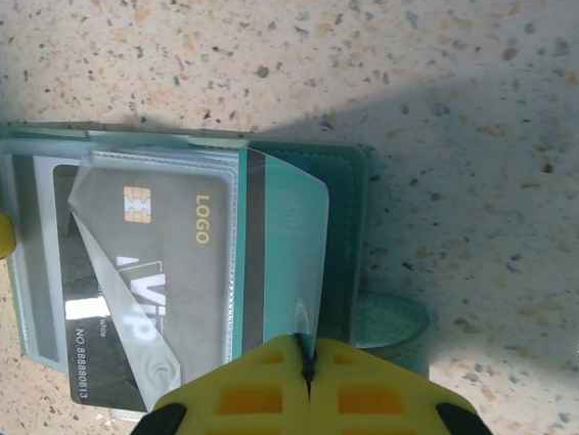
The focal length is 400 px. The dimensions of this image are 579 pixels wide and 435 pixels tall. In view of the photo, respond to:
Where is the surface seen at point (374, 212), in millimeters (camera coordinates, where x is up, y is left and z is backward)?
(1, -23, -108)

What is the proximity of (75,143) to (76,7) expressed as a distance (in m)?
0.046

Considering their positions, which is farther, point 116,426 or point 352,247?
point 116,426

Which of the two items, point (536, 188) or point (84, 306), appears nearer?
point (536, 188)

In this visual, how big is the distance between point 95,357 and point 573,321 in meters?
0.144

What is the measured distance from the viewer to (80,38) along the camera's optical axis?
0.459 ft

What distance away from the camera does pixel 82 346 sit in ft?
0.461

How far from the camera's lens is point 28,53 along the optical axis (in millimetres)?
153

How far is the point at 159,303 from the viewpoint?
0.126 metres

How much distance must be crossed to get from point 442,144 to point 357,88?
2.6 centimetres

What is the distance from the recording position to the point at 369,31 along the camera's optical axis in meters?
0.098

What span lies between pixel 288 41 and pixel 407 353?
0.089 m

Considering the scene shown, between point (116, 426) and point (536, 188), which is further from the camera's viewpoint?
point (116, 426)

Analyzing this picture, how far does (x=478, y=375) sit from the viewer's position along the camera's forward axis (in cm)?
10.5

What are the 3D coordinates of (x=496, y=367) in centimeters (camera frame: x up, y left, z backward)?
(-3.9, -5.4, -10.2)

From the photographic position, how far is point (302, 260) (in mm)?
102

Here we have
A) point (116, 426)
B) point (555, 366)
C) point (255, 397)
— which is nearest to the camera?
point (255, 397)

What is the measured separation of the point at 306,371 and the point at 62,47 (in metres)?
0.142

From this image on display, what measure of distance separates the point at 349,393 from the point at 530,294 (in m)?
0.056

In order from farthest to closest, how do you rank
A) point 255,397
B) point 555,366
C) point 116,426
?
point 116,426, point 555,366, point 255,397

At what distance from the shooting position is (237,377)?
0.073 metres

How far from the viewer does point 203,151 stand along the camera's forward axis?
4.67 inches

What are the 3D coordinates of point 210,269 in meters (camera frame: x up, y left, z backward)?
(-0.015, 0.023, -0.118)
